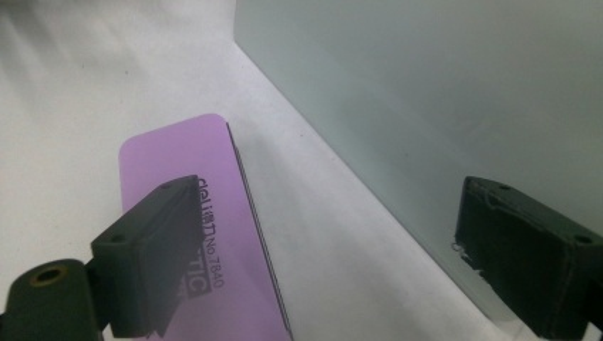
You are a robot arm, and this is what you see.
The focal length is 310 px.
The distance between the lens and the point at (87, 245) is 14.6 centimetres.
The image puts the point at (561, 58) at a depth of 7.9 centimetres.
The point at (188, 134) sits 14.0 centimetres from the camera.
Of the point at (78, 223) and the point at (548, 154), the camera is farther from the point at (78, 223).
